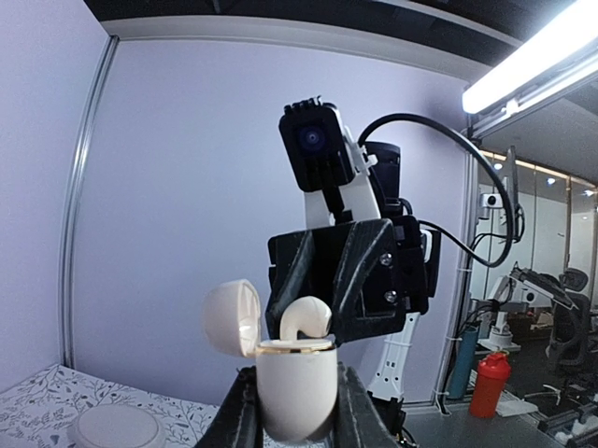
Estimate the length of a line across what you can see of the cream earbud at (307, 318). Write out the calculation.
Actual span ~ 1.8 cm
Edges: (281, 318), (331, 318)
Span in pixels = 331 - 281 = 50 px
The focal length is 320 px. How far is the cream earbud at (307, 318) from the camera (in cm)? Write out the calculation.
Depth = focal length * actual span / span in pixels = 320 * 1.8 / 50 = 11.5 cm
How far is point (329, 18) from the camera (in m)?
2.067
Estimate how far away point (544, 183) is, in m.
3.483
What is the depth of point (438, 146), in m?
0.759
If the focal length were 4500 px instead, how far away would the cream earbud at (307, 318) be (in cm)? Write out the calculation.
Depth = focal length * actual span / span in pixels = 4500 * 1.8 / 50 = 162.0 cm
